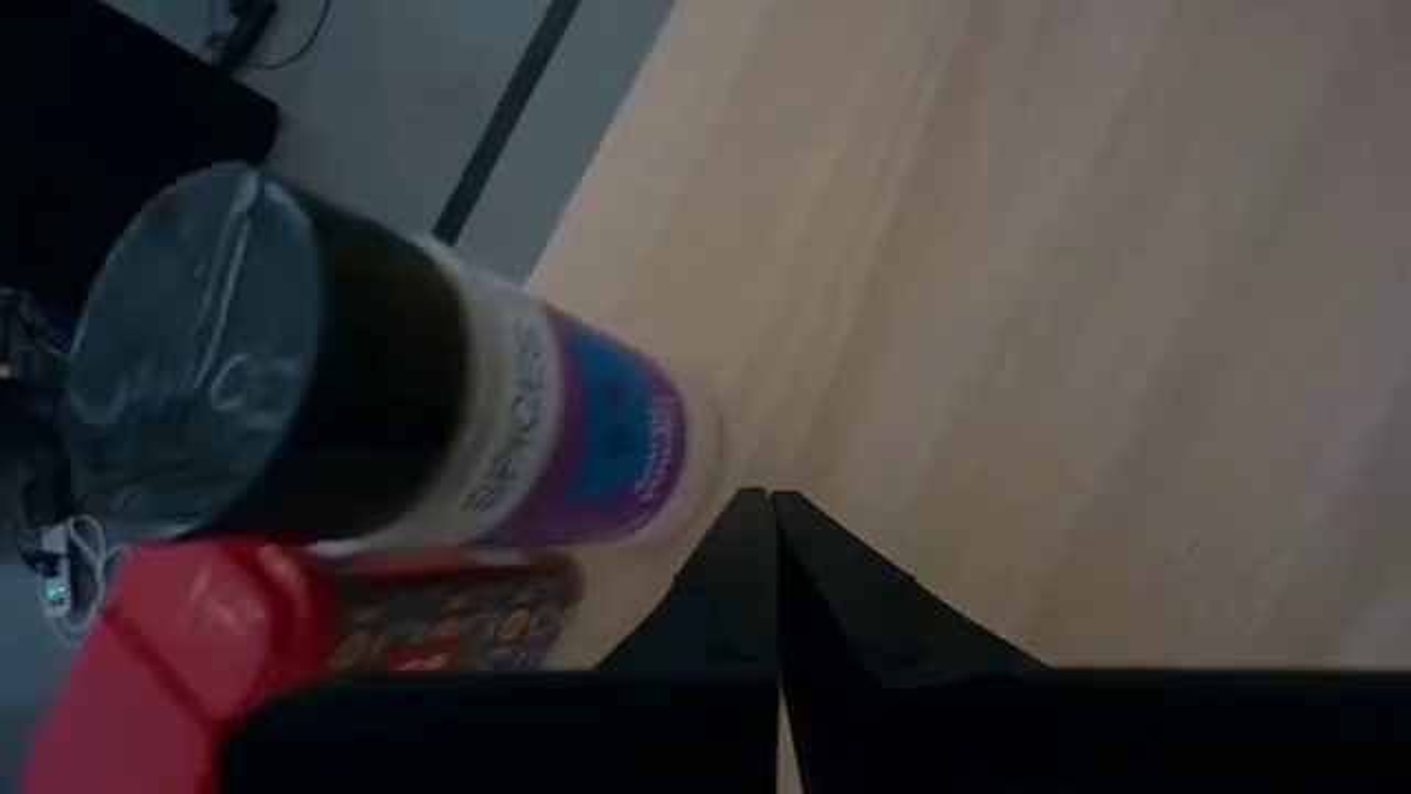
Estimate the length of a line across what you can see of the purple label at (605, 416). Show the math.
Actual size ≈ 3.7 cm
Opposite edges: (571, 542), (625, 347)
Size in the image = sqrt((625 - 571)^2 + (542 - 347)^2) = 202 px
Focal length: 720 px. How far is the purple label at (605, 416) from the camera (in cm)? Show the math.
Depth = focal length * actual size / size in the image = 720 * 3.7 / 202 = 13.2 cm
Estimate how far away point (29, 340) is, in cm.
174.9
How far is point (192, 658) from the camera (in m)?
0.106
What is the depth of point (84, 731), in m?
0.109
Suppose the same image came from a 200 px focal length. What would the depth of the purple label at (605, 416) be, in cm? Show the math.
Depth = focal length * actual size / size in the image = 200 * 3.7 / 202 = 3.7 cm
